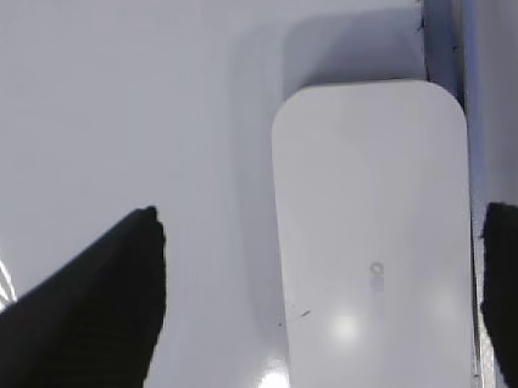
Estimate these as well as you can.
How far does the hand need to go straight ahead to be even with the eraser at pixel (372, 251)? Approx. 6.3 centimetres.
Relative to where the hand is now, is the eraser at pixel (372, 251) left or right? Confirmed: right.
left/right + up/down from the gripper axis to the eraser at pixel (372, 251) The gripper should go 1.8 centimetres to the right and 4.9 centimetres down.
